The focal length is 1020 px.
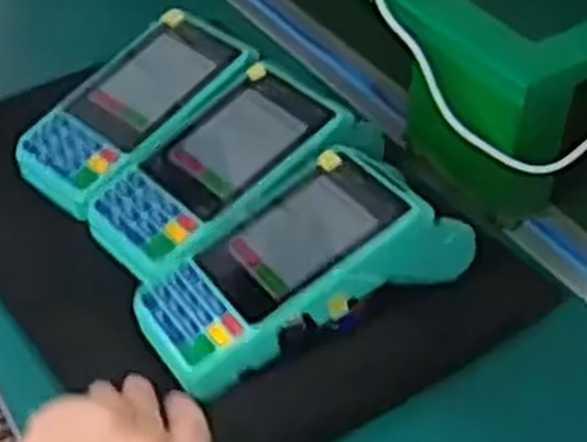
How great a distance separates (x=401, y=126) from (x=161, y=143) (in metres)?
0.171

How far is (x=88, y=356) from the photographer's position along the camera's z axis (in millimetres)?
521

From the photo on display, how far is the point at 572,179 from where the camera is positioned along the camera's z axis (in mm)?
742

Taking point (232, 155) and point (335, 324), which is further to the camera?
point (232, 155)

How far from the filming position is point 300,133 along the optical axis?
1.883 feet

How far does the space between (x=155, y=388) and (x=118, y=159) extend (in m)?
0.150

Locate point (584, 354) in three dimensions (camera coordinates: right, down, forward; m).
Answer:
(0.156, 0.072, 0.558)

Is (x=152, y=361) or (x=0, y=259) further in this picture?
(x=0, y=259)

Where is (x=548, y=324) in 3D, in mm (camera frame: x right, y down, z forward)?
(140, 57, 570)

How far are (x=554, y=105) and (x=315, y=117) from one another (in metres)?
0.133

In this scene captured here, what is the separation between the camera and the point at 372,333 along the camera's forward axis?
1.745 feet

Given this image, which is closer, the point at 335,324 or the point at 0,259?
the point at 335,324

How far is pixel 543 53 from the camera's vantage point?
1.903 ft

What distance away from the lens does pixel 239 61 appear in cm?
61.7

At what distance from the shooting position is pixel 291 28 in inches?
31.47

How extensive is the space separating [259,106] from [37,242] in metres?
0.152

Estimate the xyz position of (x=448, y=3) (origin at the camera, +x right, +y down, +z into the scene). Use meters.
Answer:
(0.092, -0.128, 0.605)

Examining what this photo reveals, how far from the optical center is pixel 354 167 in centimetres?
54.6

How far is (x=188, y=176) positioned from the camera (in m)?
0.571

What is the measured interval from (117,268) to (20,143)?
119 mm

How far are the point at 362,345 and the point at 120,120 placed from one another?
0.673ft
